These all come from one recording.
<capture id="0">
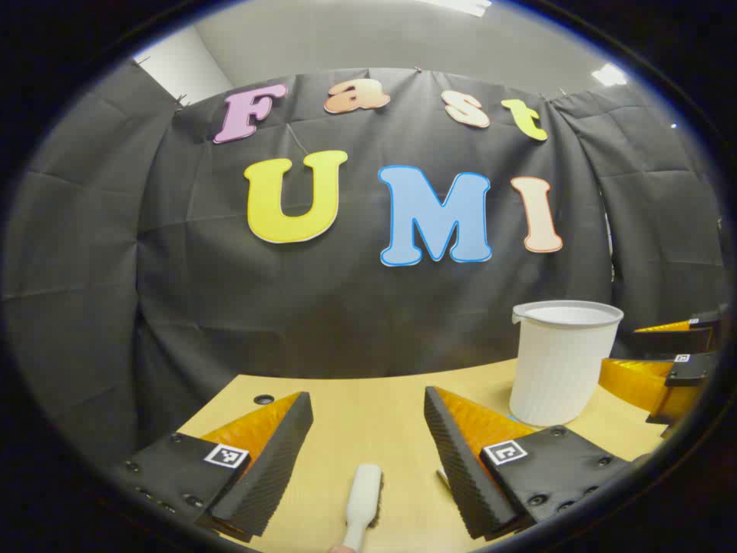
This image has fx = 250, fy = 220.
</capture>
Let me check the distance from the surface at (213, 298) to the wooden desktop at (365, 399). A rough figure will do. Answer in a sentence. The distance is about 60 centimeters.
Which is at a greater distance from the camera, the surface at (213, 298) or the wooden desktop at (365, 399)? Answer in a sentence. The surface at (213, 298) is further.
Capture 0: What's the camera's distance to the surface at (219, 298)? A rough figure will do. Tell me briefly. Close to 70 centimeters.
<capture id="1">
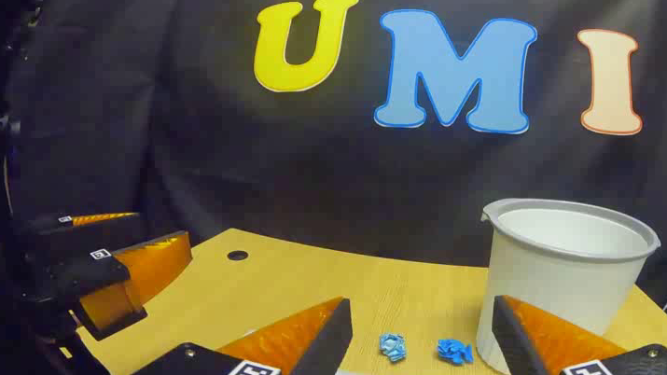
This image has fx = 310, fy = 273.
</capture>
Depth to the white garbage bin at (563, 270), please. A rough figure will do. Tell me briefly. Around 20 centimeters.
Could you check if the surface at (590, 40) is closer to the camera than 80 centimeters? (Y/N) Y
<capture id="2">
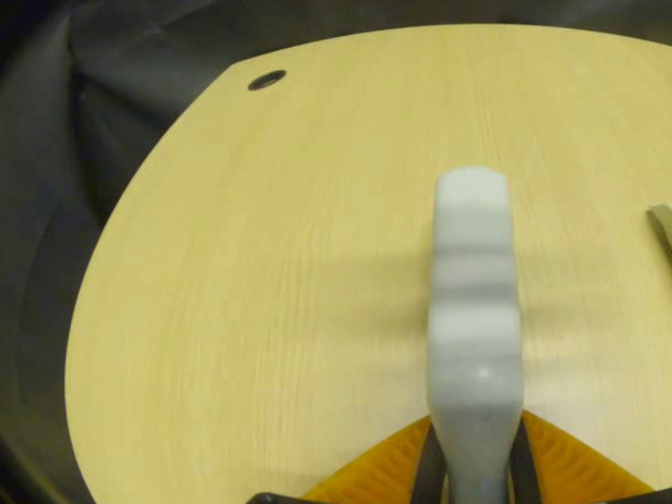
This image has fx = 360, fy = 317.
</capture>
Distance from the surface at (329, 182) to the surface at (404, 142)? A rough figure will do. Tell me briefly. Roughly 8 centimeters in a straight line.
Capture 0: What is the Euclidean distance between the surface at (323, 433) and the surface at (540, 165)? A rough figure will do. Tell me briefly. Best guess: 127 centimeters.
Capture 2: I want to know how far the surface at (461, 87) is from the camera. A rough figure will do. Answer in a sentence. I'd say 32 centimeters.
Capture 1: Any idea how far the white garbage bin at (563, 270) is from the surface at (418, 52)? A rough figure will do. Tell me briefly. approx 58 centimeters
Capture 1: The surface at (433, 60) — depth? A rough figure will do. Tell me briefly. Estimated at 57 centimeters.
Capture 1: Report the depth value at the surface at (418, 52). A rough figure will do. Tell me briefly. Somewhere near 58 centimeters.
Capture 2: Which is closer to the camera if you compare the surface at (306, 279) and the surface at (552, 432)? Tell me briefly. Should be the surface at (552, 432).
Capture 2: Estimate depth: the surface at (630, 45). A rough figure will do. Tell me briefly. 31 centimeters or so.
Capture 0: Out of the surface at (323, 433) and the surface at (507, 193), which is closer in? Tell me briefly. The surface at (323, 433), I think.
